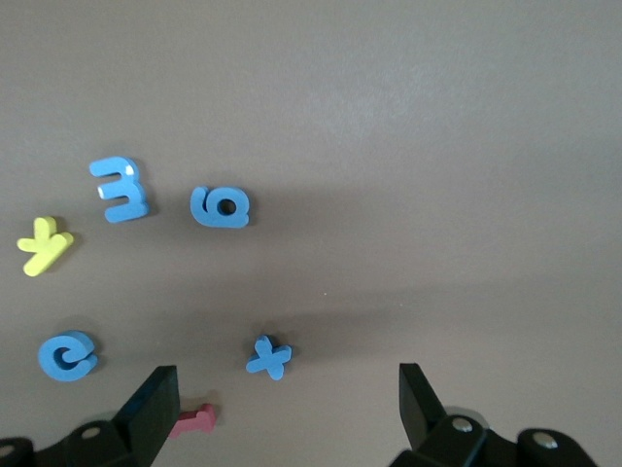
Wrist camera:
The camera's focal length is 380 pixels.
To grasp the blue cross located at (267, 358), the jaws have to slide left.
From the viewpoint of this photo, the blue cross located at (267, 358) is 23.8 cm away.
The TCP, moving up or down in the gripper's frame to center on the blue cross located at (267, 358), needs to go 2.7 cm down.
